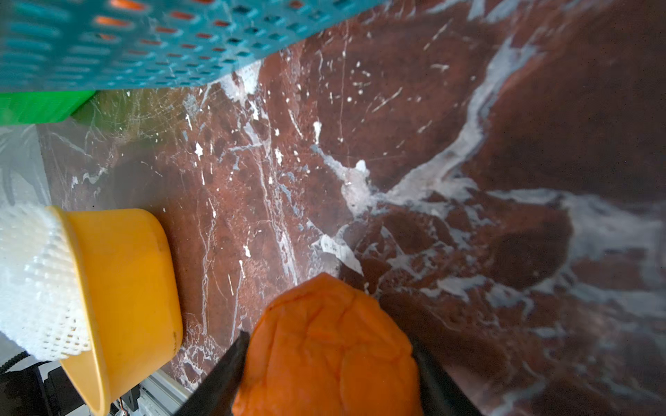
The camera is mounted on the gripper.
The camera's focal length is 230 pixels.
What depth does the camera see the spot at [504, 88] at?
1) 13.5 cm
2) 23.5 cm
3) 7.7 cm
3)
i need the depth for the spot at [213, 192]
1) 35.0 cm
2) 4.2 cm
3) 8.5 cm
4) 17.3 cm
4)
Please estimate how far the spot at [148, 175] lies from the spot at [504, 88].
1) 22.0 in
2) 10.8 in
2)
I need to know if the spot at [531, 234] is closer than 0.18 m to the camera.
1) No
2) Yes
2)
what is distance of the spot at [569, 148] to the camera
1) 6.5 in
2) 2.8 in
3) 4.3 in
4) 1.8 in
2)
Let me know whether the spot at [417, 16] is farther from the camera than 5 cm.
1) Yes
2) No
1)
